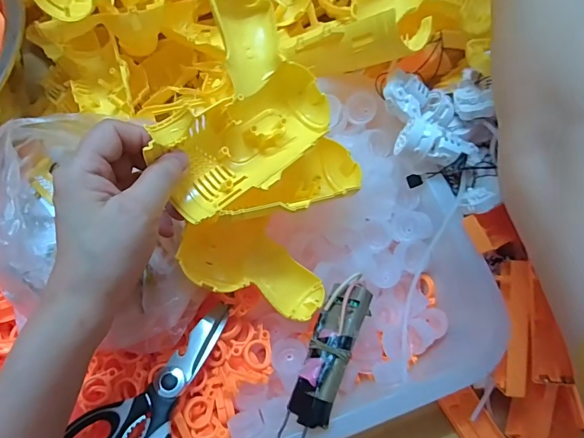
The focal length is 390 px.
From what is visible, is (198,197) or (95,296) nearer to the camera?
(95,296)

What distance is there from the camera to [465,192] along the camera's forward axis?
340 millimetres

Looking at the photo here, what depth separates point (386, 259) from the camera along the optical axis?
355 millimetres

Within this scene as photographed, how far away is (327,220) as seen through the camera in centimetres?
34.7

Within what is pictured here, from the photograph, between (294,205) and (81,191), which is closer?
(81,191)

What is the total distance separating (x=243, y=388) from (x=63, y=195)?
20.7 centimetres

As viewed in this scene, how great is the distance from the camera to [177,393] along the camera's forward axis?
0.283 meters

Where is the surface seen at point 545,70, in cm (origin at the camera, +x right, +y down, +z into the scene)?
(13.6, -7.9, 23.5)

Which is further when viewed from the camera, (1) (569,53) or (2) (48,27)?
(2) (48,27)

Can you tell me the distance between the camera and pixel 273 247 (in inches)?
12.29

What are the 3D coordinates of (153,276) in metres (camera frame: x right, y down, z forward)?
(-0.108, 0.045, 0.291)

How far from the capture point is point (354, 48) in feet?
1.131

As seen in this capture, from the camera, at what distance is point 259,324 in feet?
1.090

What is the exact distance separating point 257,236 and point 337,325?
0.093 m

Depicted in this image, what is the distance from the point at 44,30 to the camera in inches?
14.06

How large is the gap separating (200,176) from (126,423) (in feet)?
0.620

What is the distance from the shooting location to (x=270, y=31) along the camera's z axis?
0.282 meters

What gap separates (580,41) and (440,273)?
0.661ft

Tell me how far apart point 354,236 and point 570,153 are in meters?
0.166

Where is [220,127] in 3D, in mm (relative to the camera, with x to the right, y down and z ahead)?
(-51, -62, 277)

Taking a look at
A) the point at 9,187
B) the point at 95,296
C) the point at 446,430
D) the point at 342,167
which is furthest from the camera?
the point at 446,430

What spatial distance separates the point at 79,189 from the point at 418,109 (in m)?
0.283

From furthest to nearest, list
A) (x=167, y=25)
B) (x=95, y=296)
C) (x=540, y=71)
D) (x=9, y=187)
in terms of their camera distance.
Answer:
(x=167, y=25) > (x=9, y=187) > (x=540, y=71) > (x=95, y=296)
